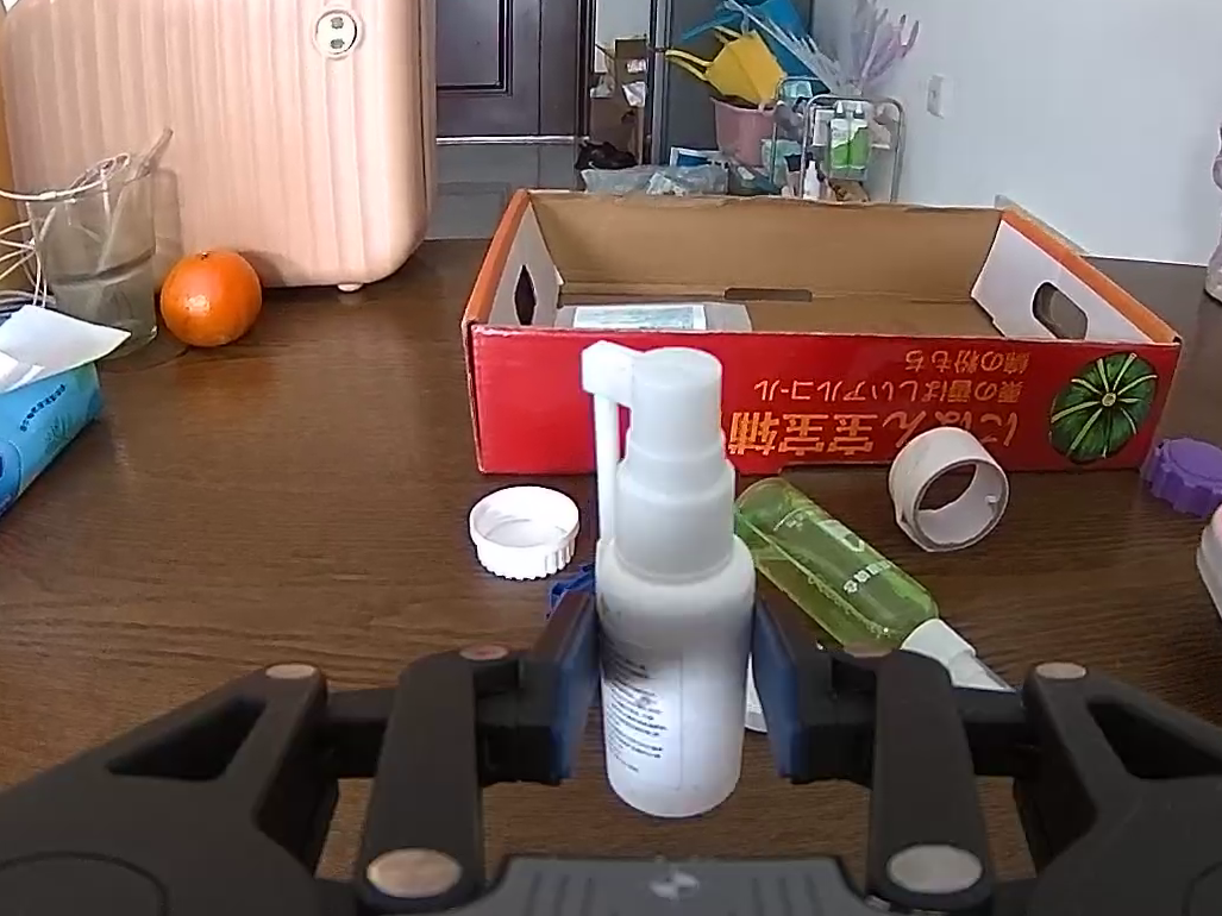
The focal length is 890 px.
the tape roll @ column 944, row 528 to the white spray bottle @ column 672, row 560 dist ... 25.0cm
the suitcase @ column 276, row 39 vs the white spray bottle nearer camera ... the white spray bottle
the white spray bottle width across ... 2.4cm
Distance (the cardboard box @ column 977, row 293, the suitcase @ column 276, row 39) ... 49.1cm
